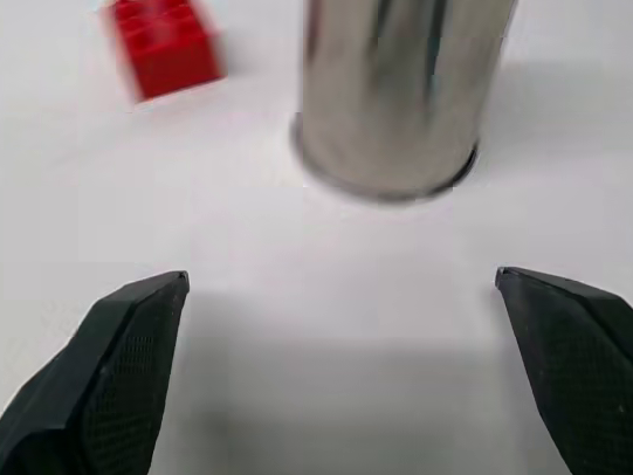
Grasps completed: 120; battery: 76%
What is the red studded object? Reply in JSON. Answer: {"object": "toy building brick"}
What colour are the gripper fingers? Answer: The gripper fingers are black.
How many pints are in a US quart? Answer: Two pints
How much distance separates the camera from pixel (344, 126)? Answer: 0.119 m
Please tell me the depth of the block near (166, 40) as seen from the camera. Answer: 0.149 m
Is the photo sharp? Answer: No, the photo looks rather blurry.
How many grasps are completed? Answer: 120 grasps
